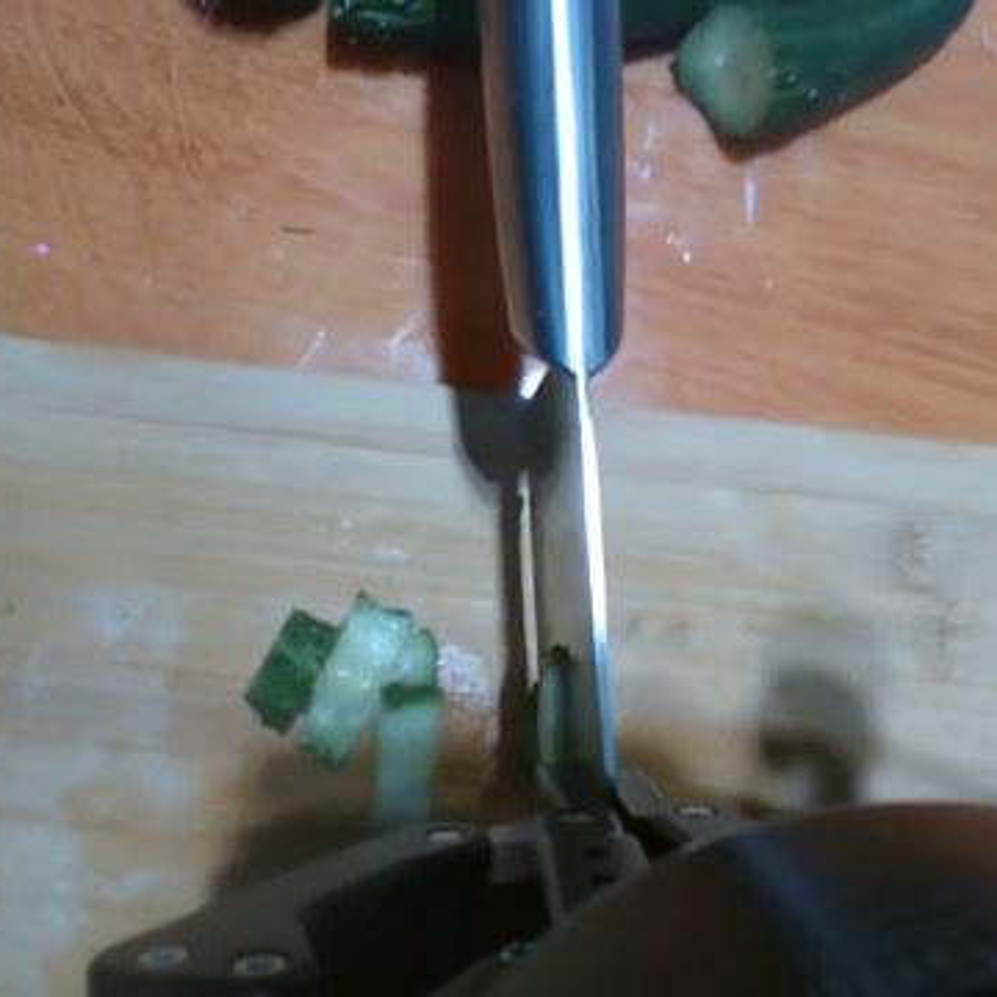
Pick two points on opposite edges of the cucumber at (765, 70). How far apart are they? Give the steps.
Actual size ≈ 5.5 cm
Edge pixels: (679, 70), (912, 70)
Size in pixels = 912 − 679 = 233 px
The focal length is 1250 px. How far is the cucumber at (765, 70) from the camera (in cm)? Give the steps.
Distance = focal length × actual size ÷ size in pixels = 1250 × 5.5 ÷ 233 = 29.5 cm
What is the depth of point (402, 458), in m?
0.295
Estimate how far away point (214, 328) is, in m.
0.314
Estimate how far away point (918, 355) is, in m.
0.310
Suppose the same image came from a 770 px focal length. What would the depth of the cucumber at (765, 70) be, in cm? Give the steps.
Distance = focal length × actual size ÷ size in pixels = 770 × 5.5 ÷ 233 = 18.2 cm
